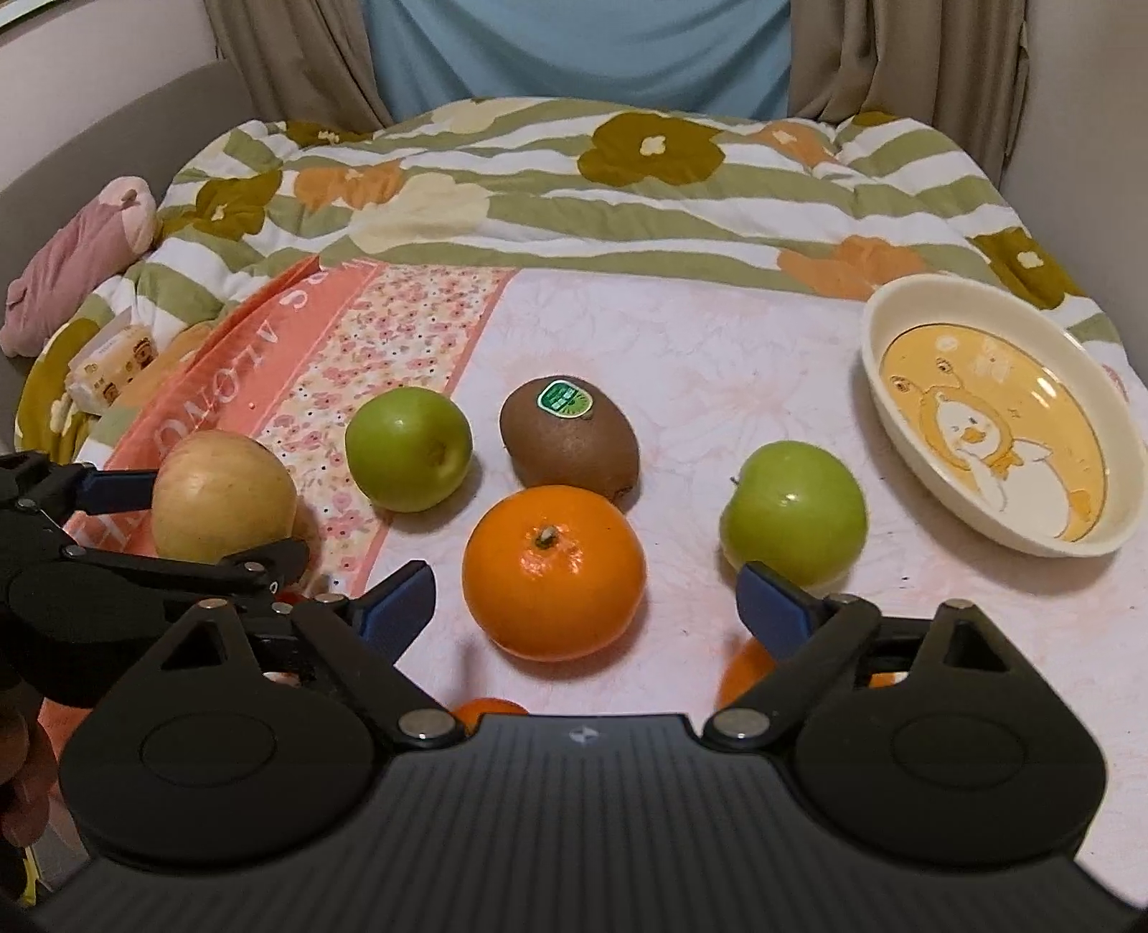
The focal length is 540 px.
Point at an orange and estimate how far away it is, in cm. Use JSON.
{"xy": [552, 565], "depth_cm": 16.0}
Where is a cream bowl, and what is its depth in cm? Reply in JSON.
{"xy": [994, 406], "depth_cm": 23.7}
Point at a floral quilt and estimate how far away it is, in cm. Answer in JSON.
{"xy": [524, 183], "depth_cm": 81.9}
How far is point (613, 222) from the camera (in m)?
0.726
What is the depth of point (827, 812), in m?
0.039
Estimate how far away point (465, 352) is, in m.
0.299
